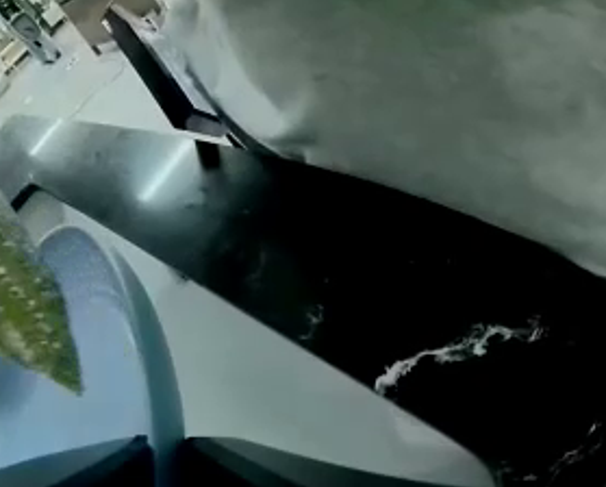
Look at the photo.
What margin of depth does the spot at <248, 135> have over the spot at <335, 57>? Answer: 76mm
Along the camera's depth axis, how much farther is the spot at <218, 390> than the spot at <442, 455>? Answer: 23mm
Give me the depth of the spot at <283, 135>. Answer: 164mm
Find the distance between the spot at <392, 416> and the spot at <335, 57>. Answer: 133mm
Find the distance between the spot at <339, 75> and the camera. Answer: 123mm
